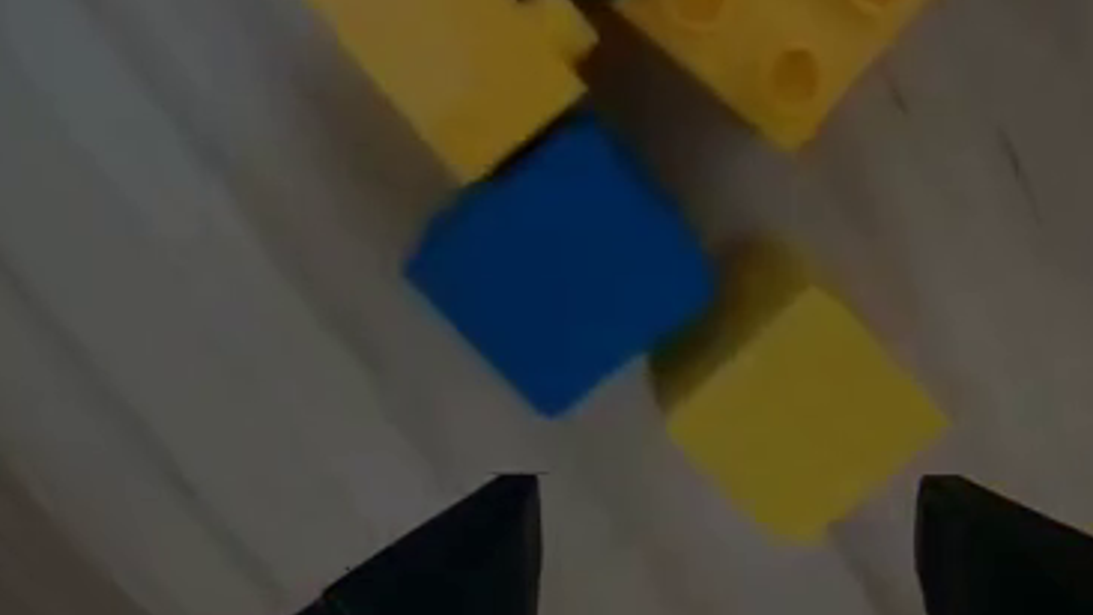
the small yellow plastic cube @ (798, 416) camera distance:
13.5 centimeters
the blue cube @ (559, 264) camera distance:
12.6 centimeters
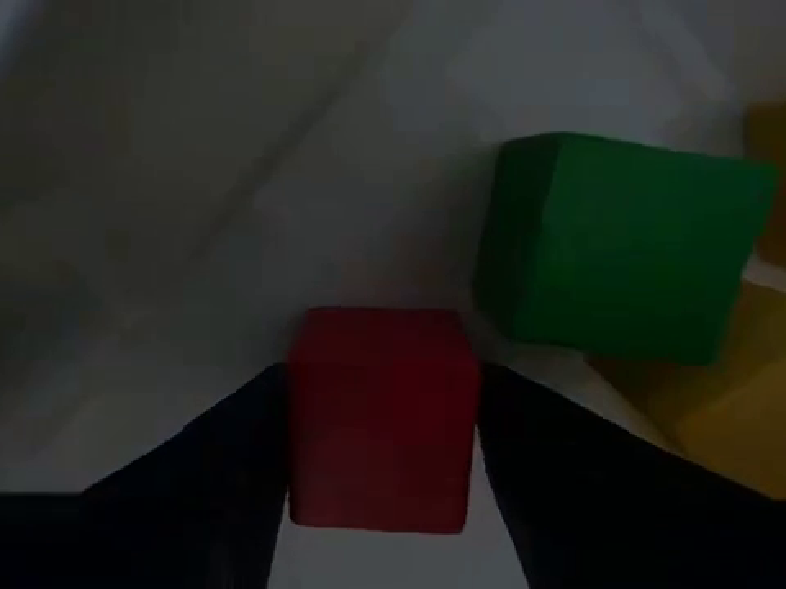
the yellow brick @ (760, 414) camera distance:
7.8 centimeters
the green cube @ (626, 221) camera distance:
7.1 centimeters
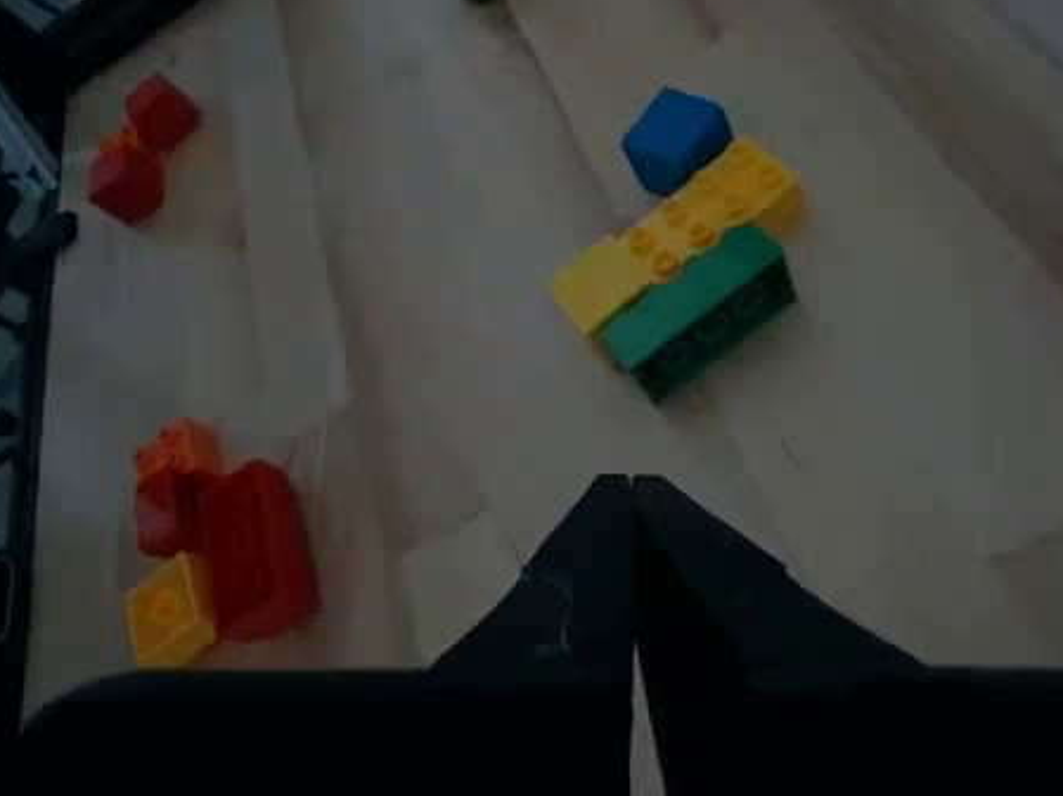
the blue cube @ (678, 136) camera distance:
28.8 centimeters
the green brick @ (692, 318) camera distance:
25.0 centimeters
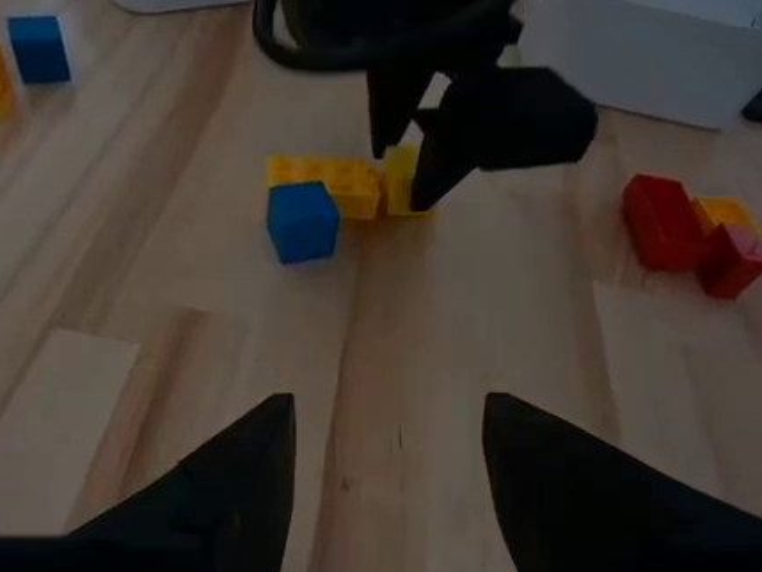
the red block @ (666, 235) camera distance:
33.9 centimeters
